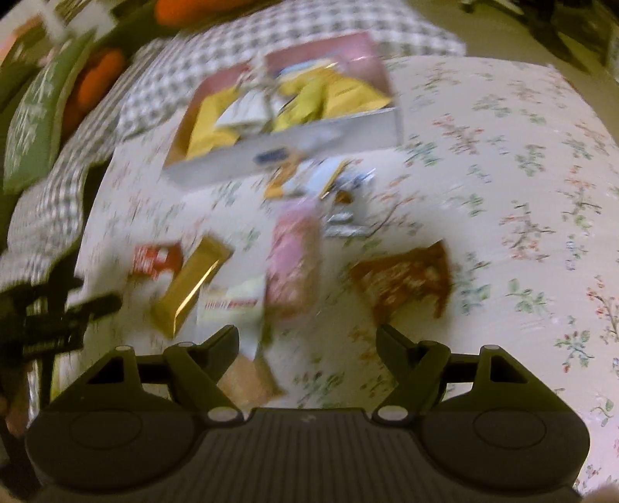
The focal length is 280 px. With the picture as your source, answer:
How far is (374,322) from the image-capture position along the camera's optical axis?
0.19 metres

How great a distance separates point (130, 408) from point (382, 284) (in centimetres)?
15.2

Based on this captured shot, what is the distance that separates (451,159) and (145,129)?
0.48 meters

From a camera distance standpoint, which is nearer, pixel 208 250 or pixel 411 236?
pixel 411 236

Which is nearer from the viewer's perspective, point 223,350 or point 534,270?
point 223,350

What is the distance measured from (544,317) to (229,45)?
0.51 meters

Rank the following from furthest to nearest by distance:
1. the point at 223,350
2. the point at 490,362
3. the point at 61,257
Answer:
the point at 61,257 → the point at 223,350 → the point at 490,362

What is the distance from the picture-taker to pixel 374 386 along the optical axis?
6.98 inches

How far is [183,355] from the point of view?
84mm

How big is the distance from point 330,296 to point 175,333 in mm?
150

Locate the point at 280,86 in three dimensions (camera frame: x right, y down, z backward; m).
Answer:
(-0.030, -0.203, -0.287)

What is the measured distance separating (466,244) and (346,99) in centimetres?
17.0

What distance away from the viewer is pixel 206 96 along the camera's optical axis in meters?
0.36

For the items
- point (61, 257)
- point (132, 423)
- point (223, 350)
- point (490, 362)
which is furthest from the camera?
point (61, 257)

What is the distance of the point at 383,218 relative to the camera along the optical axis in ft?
0.74

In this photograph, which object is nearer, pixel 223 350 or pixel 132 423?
pixel 132 423

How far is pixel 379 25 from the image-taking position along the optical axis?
0.28 meters

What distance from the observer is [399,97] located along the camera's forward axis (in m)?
0.27

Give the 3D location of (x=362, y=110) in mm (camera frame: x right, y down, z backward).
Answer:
(54, -148, -247)

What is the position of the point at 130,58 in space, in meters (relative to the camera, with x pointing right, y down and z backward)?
(-0.505, -0.587, -0.550)

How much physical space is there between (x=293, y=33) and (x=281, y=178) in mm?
255

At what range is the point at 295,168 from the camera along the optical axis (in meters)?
0.26

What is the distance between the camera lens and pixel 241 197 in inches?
11.27
